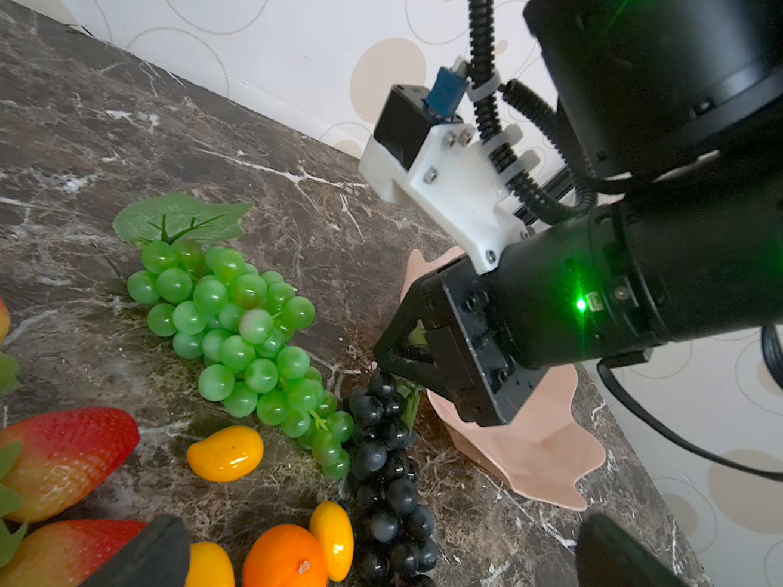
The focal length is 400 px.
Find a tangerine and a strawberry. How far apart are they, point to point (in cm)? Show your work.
Tangerine: at (283, 571), depth ≈ 19.0 cm
Strawberry: at (68, 548), depth ≈ 15.0 cm
Gap in the image plane ≈ 7.8 cm
Depth gap = 19.0 - 15.0 = 4.0 cm
Straight-line distance = √(gap in the image plane² + depth gap²) = √(7.8² + 4.0²) = 8.8 cm
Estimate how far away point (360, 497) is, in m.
0.258
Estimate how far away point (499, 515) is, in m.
0.348
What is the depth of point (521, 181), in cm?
17.7
